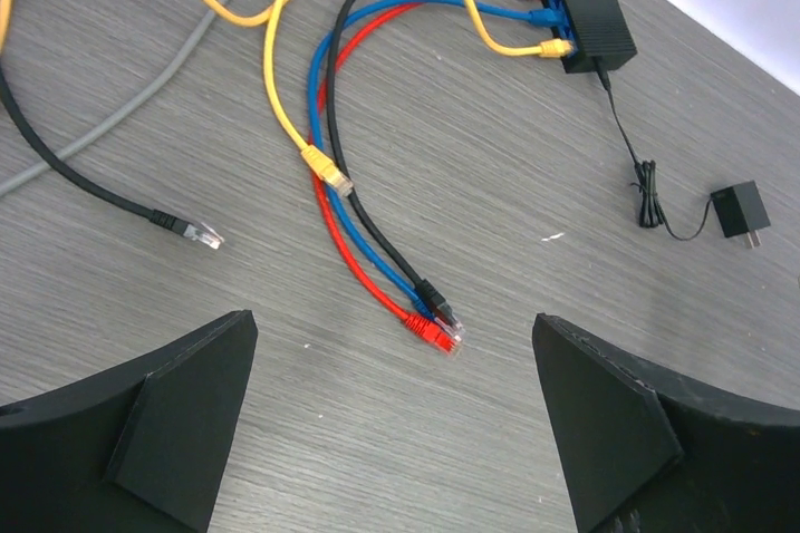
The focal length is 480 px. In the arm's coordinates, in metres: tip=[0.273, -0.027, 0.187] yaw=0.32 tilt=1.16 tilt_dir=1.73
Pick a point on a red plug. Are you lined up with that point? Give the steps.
Red plug: at (430, 331)
Where the gripper would land if lowered straight down: (296, 360)
Error right in the image ≈ 0.087 m
Error up in the image ≈ 0.021 m
Image right, in the arm's axes = (cos(yaw), sin(yaw)) = (cos(0.32), sin(0.32)) = (0.949, 0.315)
Image up, in the arm's axes = (-sin(yaw), cos(yaw)) = (-0.315, 0.949)
Move = error right · image right + error up · image up = 0.087 · (0.949, 0.315) + 0.021 · (-0.315, 0.949) = (0.076, 0.047) m
Goal = tip + move = (0.273, -0.027) + (0.076, 0.047) = (0.349, 0.020) m
Length of the move = √(0.076² + 0.047²) = 0.089 m
Lined up (within 0.02 m)? 0.089 ≥ 0.02, so no
